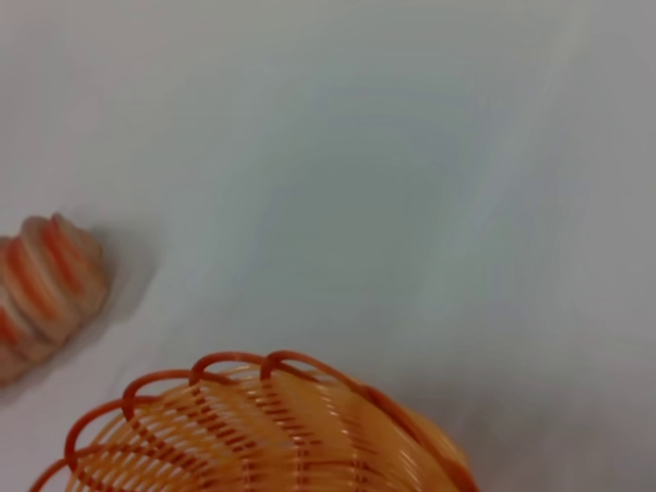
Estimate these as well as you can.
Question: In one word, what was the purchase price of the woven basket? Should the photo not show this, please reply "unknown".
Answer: Unknown

Question: Tell me: point <623, 291> or point <200, 278>, which is nearer the camera?
Answer: Out of point <623, 291> and point <200, 278>, closest to the camera is point <623, 291>.

Question: depth of point <258, 147>
Answer: The distance between the lens and point <258, 147> is 12.9 inches.

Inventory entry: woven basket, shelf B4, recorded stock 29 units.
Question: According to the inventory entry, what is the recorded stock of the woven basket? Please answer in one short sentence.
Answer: The recorded stock is 29 units.

Question: In this picture, how far from the camera is the spot at pixel <47, 282>?
Answer: The estimated depth of the spot at pixel <47, 282> from the camera is 11.4 inches.

Question: Order point <75, 357> and point <159, 89> by distance to the camera: which is closest?
Answer: Out of point <75, 357> and point <159, 89>, closest to the camera is point <75, 357>.

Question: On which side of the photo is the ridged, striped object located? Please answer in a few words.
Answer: On the left side

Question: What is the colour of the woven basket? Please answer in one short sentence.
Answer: The woven basket is orange-brown.

